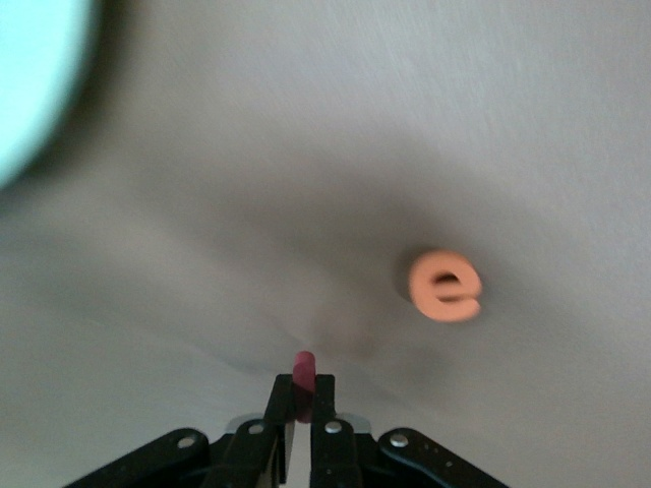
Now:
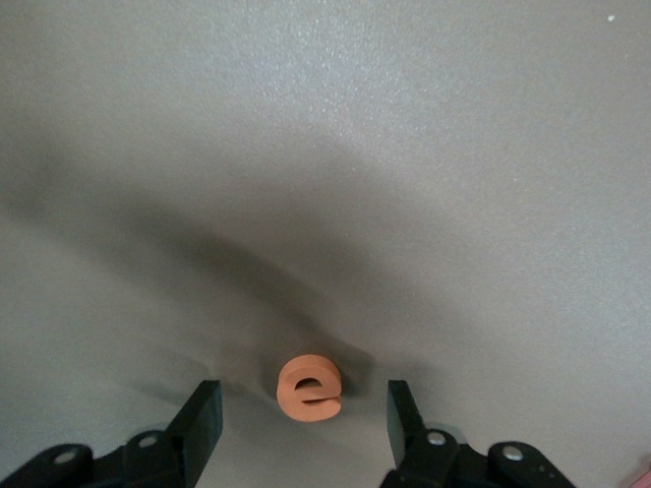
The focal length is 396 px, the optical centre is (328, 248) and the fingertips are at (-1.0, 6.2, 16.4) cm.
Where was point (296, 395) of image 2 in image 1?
[432, 293]
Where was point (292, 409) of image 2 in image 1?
[429, 308]
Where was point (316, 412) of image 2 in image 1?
[456, 311]
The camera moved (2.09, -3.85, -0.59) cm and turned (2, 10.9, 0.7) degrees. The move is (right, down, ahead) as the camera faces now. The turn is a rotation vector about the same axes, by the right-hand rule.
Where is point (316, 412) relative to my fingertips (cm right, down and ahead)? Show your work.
In image 1: (456, 311)
Lens distortion: small
With the camera's turn undone = (456, 311) rotated by (-2, -10.9, -0.7) degrees = (378, 321)
Shift in y = 321 - 412 = -91 px
Pixels from centre = 321 - 248 = 73 px
Depth = (focal length * move down - pixels from centre * move ahead) / shift = (396 * (-3.85) - 73 * (-0.59)) / (-91) = (-1524.6 - (-43.07)) / (-91) = -1481.53 / (-91) = 16.3 cm
Right of the camera = (x - centre x) * depth / focal length = (316 - 328) * 16.3 / 396 = -0.5 cm
Down from the camera = (y - centre y) * depth / focal length = (412 - 248) * 16.3 / 396 = 6.8 cm
From the fingertips = (right, down, depth) - fingertips = (-0.5, 6.8, 16.3) - (-1.0, 6.2, 16.4) = (0.5, 0.6, -0.1) cm
Would closing now pinch that exact spot? yes
